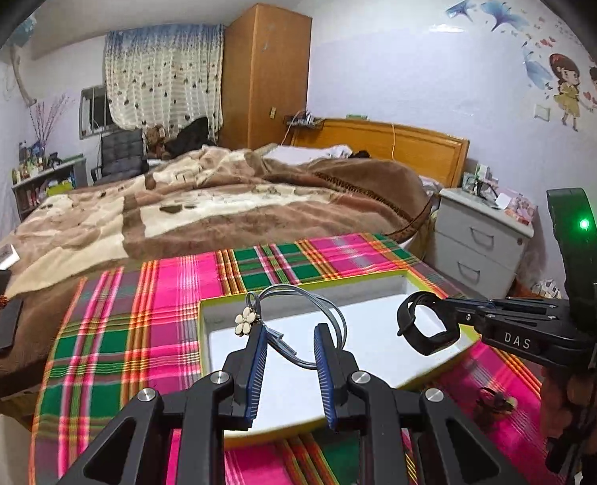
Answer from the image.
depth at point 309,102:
196.6 centimetres
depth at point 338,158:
112.2 centimetres
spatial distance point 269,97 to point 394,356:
210.4 centimetres
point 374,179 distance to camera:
93.8 centimetres
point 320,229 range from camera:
65.5 centimetres
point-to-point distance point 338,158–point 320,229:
61.3 centimetres
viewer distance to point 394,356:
22.5 centimetres
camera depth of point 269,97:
179.9 centimetres
